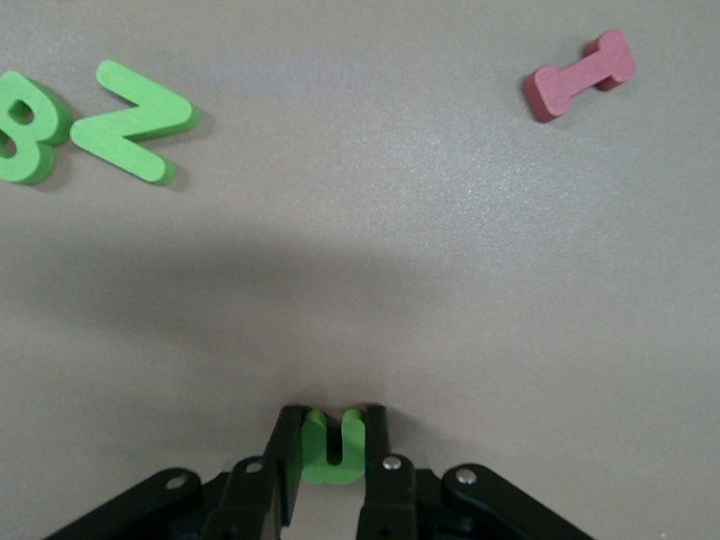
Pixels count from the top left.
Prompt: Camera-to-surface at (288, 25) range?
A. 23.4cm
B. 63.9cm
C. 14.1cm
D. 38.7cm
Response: C

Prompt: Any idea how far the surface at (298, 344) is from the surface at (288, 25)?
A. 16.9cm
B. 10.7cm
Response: B

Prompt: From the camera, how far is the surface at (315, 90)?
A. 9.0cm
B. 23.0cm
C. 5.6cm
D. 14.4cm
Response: D

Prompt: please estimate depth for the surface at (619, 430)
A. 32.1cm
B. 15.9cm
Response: B

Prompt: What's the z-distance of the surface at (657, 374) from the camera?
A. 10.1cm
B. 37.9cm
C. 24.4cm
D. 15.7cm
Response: D

